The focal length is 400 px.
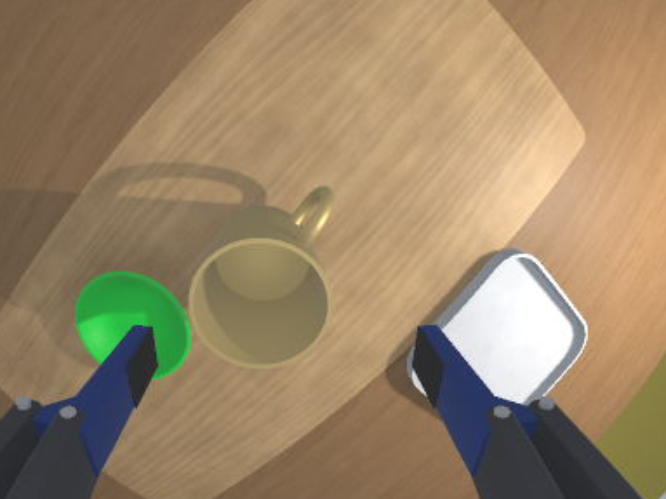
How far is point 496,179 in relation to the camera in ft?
1.141

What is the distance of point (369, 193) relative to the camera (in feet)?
1.088

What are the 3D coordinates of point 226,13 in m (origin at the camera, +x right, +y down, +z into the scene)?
(-0.081, -0.187, 0.272)

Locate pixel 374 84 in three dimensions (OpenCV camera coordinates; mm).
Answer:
(36, -133, 307)

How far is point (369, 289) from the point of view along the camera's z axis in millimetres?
356

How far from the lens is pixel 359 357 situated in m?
0.374

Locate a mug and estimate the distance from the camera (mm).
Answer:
(265, 286), 335 mm

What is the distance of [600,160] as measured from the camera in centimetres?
36.4

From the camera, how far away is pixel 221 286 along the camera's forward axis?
1.040 ft

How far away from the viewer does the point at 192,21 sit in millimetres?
269

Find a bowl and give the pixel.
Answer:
(126, 308)

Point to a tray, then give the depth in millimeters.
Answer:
(513, 327), 393 millimeters

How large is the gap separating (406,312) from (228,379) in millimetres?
177

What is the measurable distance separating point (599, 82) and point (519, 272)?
0.723 ft

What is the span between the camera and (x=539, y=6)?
30.9 centimetres
